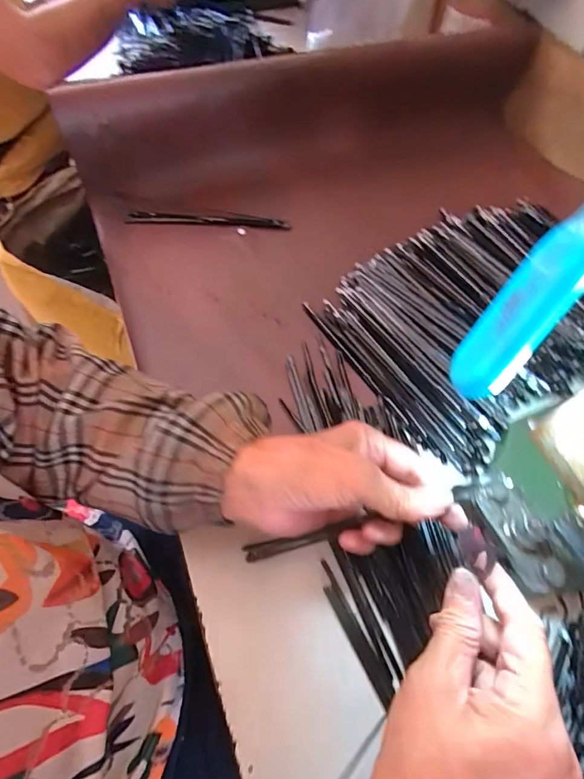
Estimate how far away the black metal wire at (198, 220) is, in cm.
48.0
